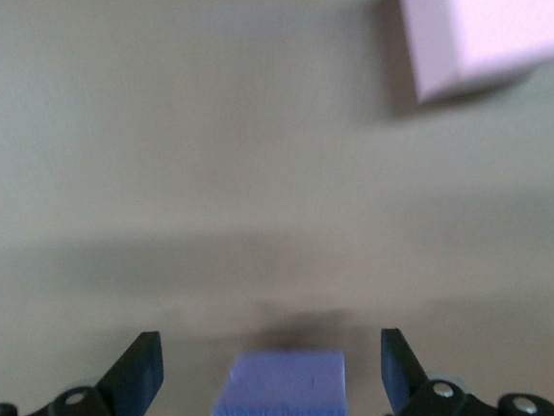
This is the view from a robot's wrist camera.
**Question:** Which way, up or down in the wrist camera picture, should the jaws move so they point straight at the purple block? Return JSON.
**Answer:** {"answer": "down"}

